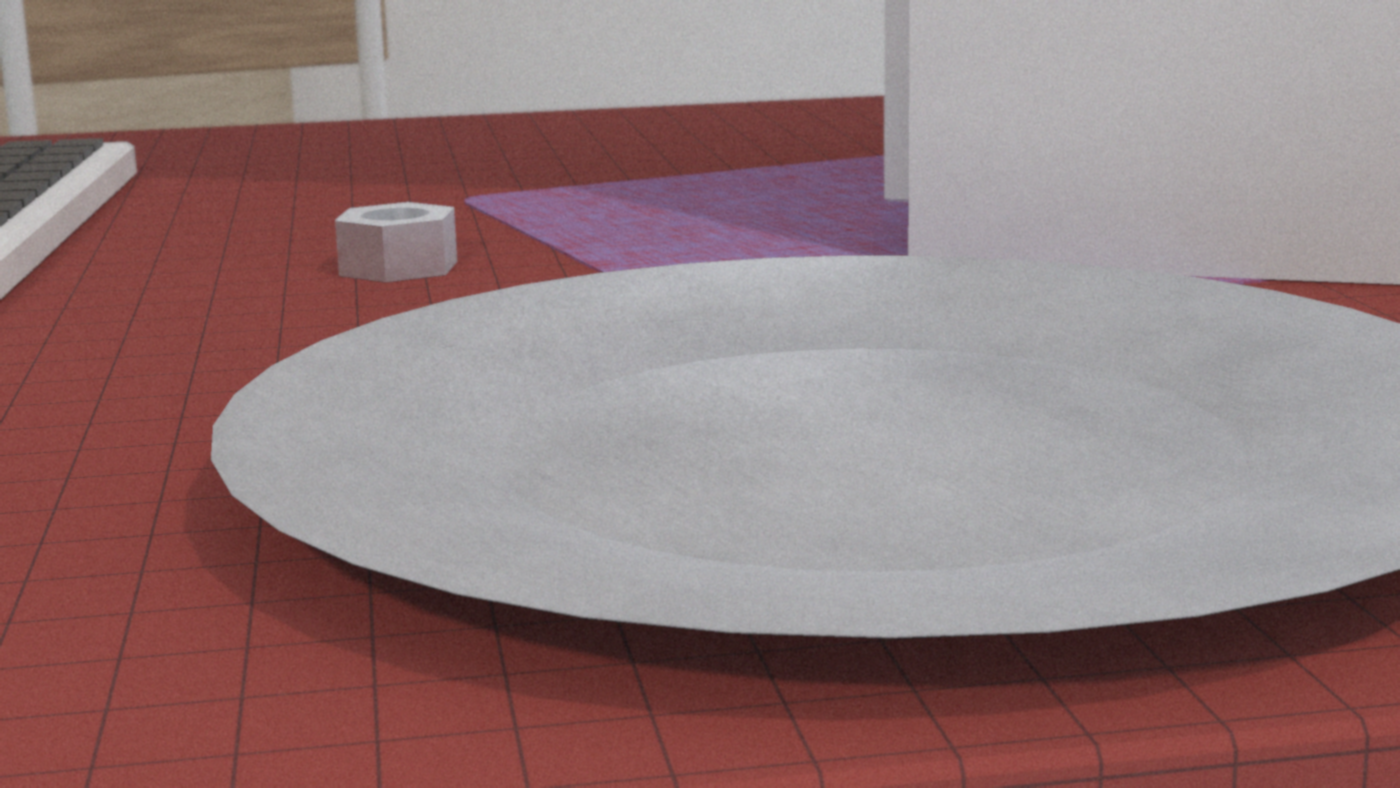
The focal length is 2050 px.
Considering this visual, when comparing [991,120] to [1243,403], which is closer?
[1243,403]

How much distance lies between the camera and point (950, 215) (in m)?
0.596

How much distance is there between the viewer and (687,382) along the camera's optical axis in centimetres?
47.0

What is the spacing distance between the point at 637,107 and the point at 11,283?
0.405m

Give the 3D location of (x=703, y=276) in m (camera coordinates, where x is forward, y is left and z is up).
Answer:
(0.531, -0.001, 0.030)

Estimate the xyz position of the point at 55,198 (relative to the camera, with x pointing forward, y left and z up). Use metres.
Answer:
(0.671, 0.211, 0.064)

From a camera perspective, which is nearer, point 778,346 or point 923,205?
point 778,346

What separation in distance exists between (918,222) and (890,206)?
0.312ft

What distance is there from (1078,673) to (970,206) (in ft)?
0.958

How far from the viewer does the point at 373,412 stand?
42.6cm

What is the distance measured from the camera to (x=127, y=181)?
783 mm

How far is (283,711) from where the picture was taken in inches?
12.31

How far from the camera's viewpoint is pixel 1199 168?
0.573m

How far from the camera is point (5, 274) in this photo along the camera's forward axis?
591 millimetres

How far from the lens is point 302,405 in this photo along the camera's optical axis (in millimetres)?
424

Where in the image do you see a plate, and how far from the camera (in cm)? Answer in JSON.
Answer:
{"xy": [843, 445], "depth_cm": 42.0}

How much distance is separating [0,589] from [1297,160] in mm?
364
